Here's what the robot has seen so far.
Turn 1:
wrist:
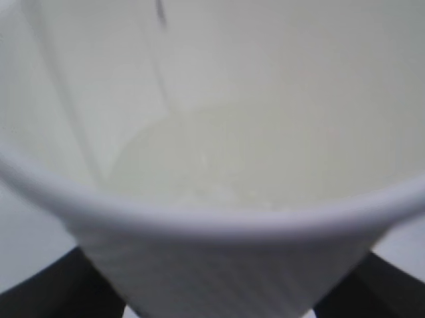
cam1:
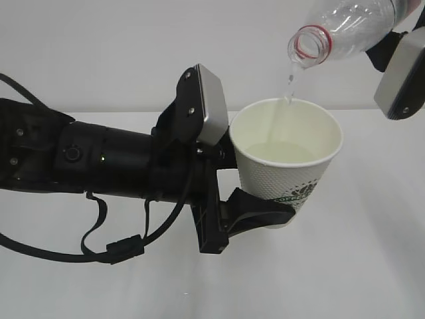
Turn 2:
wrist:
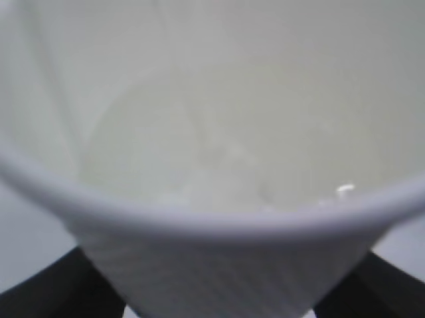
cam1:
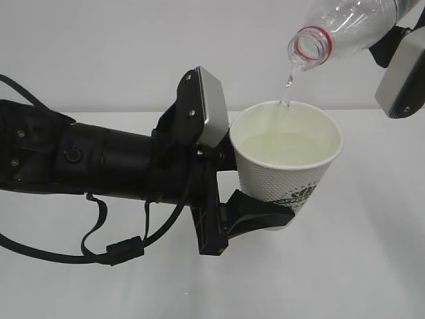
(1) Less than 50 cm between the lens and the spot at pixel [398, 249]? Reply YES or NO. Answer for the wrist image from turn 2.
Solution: YES
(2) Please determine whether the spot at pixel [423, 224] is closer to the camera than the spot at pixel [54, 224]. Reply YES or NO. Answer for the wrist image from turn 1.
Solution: YES
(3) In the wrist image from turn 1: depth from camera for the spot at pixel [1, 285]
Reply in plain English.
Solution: Approximately 32.0 cm.
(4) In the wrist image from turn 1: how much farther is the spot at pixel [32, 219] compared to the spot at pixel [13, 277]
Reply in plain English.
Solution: Close to 5.3 cm.
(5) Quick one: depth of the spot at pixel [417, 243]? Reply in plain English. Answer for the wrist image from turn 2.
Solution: Its depth is about 30.6 cm.
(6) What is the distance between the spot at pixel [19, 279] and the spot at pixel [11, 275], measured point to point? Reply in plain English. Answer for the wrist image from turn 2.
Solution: ~1.0 cm
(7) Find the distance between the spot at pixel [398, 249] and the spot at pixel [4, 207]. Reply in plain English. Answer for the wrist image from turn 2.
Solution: About 43.0 cm, straight-line.
